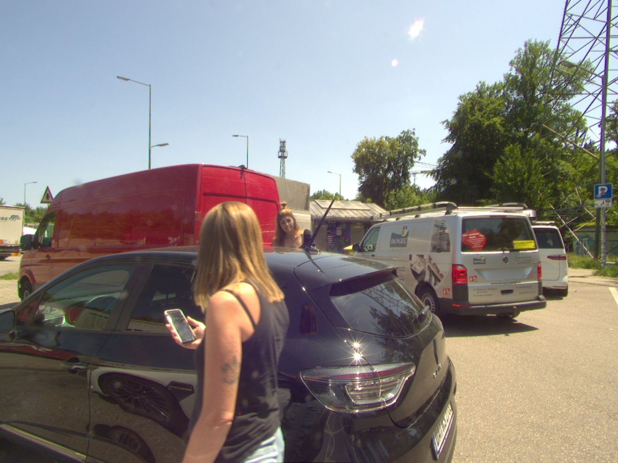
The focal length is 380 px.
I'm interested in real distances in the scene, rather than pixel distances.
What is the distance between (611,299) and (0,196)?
10165cm

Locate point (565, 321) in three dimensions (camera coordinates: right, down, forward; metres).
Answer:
(4.80, 1.61, 7.04)

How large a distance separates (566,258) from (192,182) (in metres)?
9.42

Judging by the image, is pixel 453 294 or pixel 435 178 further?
pixel 435 178

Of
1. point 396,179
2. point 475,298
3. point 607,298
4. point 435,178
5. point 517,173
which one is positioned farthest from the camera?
point 396,179

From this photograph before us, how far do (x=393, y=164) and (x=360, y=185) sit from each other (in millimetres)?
6383

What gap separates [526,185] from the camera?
31088 millimetres

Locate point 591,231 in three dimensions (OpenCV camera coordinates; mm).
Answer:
(27113, 20, 36245)

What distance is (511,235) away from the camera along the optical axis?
6.98m

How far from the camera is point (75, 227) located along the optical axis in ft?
22.6

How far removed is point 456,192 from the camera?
5020 centimetres

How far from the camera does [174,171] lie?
17.3ft

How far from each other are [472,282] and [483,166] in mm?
48125

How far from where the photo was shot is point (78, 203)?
691 cm

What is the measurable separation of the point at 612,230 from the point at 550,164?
2091 centimetres

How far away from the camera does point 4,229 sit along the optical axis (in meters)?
28.3

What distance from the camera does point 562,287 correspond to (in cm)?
956

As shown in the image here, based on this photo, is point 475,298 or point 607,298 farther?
point 607,298

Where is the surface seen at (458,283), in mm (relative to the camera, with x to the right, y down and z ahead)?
(2390, 793, 6027)

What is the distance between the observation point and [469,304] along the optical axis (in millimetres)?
5857

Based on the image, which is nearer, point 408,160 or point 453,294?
point 453,294

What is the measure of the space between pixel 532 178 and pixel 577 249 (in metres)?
13.6

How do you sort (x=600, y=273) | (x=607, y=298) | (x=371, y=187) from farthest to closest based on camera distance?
(x=371, y=187)
(x=600, y=273)
(x=607, y=298)
